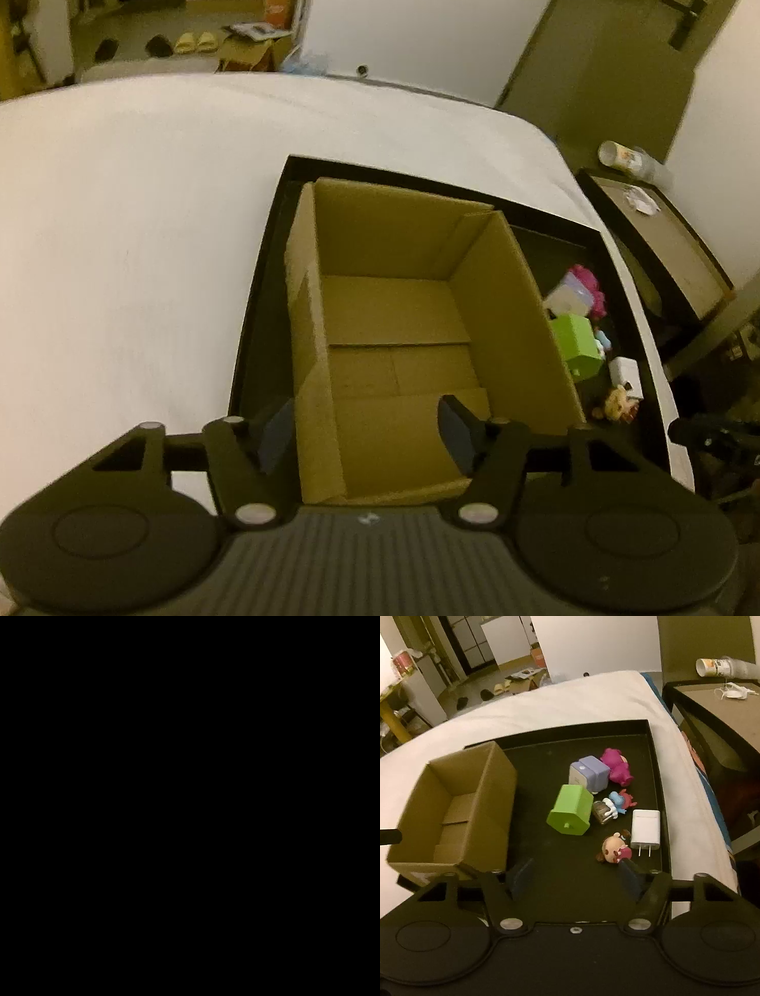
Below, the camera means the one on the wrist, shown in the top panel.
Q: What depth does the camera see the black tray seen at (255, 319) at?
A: Approx. 11.4 in.
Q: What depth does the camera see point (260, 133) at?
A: Approx. 16.9 in.
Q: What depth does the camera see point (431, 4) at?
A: Approx. 44.4 in.
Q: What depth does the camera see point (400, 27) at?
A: Approx. 47.7 in.
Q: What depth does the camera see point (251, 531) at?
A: Approx. 2.1 in.
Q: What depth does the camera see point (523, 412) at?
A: Approx. 10.0 in.
